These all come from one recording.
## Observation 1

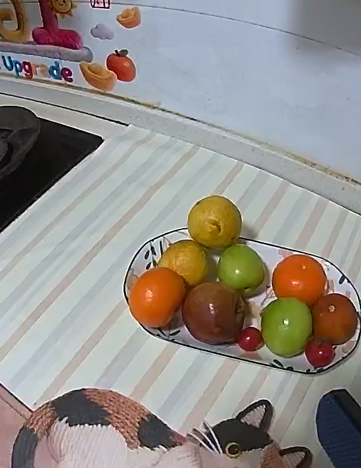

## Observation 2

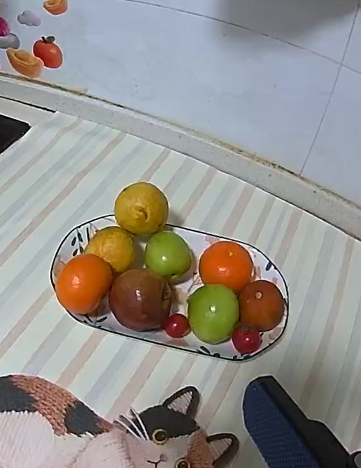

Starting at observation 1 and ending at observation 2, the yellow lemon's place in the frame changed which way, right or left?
left

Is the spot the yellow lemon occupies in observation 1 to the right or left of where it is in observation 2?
right

